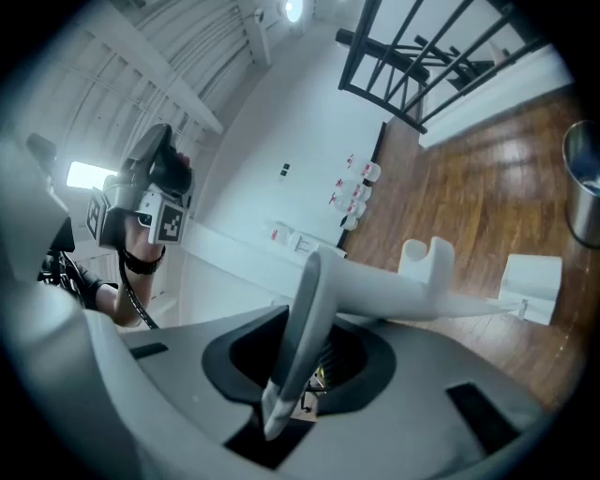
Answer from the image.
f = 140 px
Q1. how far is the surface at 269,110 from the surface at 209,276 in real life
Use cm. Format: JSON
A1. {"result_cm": 325.2}

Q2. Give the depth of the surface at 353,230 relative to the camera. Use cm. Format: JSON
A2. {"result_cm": 210.7}

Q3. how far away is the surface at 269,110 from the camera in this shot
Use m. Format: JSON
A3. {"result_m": 1.976}

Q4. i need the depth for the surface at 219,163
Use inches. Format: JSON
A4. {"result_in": 83.4}

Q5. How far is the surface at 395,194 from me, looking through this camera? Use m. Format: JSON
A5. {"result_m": 1.330}

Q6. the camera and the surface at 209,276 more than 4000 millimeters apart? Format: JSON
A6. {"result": false}

